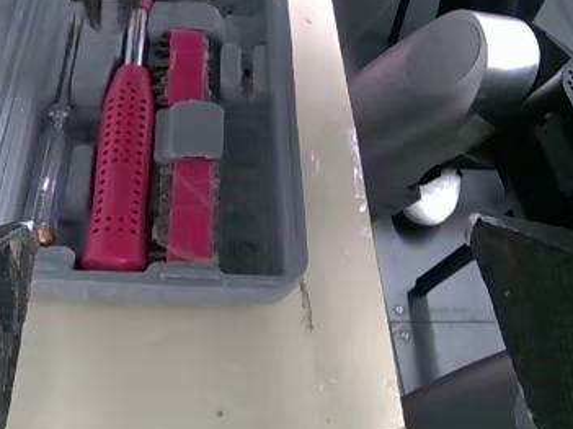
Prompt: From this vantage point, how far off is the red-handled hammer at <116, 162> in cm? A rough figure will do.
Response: Roughly 25cm.

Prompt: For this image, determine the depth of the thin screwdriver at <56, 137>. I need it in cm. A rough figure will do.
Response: Roughly 25cm.

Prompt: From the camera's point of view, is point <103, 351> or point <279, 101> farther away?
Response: Point <279, 101>.

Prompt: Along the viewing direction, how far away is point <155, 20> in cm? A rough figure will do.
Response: Roughly 30cm.

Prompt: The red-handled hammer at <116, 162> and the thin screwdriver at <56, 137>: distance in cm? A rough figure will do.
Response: Roughly 3cm.

